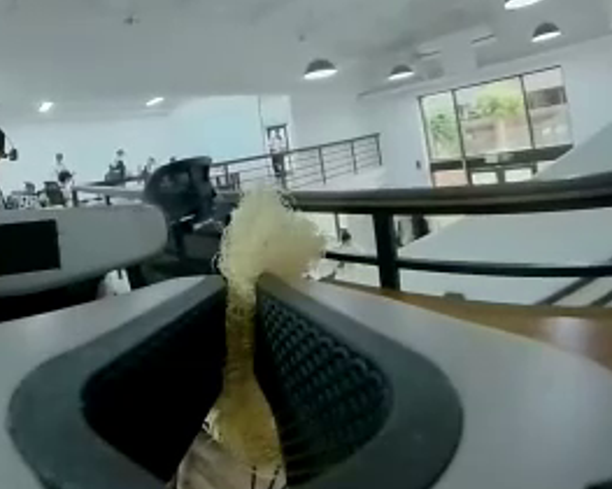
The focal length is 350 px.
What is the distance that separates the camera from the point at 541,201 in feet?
2.760

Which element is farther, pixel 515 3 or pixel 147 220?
pixel 515 3

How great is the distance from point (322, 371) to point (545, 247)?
2.571 m

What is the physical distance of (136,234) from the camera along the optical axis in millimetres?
146

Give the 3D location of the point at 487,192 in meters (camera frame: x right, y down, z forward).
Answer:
(0.493, -0.114, 0.929)

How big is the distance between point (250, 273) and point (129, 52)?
5.211 m

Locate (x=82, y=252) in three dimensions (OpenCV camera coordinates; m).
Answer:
(-0.089, 0.009, 0.130)

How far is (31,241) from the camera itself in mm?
115

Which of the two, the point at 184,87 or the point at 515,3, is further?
the point at 184,87

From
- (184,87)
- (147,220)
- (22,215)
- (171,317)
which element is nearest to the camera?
(171,317)

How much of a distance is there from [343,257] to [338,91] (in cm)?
592.5

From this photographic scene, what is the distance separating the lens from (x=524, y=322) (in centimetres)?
82.0

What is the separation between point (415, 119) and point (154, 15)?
18.283ft

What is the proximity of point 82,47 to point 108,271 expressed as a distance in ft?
16.627

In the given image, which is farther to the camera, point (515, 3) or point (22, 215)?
point (515, 3)

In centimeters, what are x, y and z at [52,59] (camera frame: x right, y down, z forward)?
(-329.7, -216.0, 330.8)

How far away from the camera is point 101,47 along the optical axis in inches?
144.18

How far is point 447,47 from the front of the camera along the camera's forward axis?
602.6 cm

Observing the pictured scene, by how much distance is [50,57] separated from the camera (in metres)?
3.276

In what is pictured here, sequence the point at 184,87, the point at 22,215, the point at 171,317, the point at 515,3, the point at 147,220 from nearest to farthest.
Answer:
the point at 171,317 → the point at 22,215 → the point at 147,220 → the point at 515,3 → the point at 184,87

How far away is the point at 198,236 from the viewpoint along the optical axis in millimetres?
1119

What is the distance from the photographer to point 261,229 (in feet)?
0.387

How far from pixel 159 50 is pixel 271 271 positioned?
17.501ft
